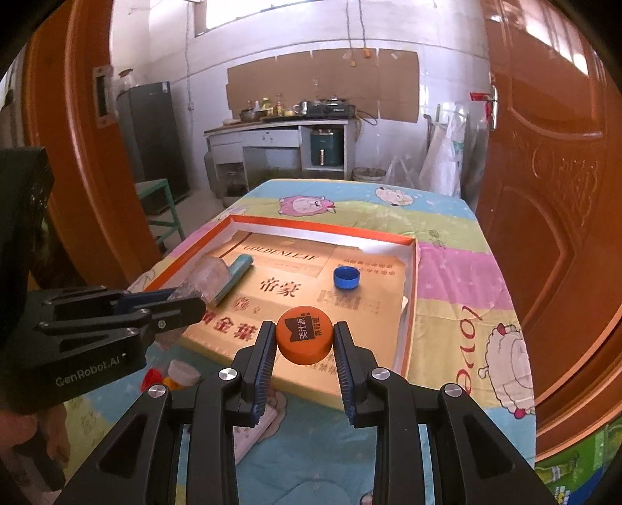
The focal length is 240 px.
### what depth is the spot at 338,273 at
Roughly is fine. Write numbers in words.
Twenty-eight centimetres

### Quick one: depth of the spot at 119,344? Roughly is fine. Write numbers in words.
Seven centimetres

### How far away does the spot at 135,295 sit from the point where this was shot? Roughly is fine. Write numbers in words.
Thirteen centimetres

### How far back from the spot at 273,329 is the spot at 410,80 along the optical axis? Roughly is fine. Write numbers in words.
One hundred twenty-five centimetres

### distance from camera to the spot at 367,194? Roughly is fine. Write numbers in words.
Fifty-one centimetres

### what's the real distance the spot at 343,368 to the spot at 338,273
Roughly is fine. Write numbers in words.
Twenty centimetres

